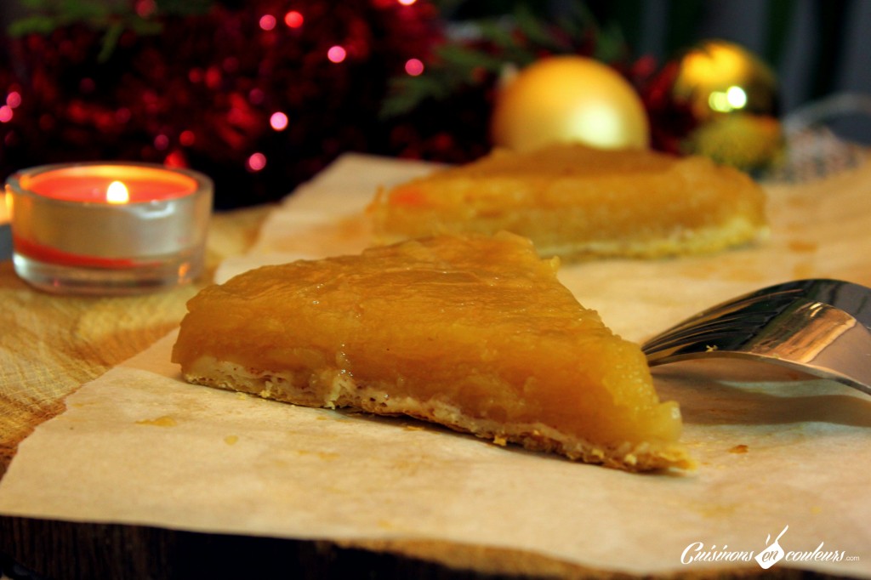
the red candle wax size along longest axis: 5 centimetres
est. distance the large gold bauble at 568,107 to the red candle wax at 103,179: 17 centimetres
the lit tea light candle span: 5 centimetres
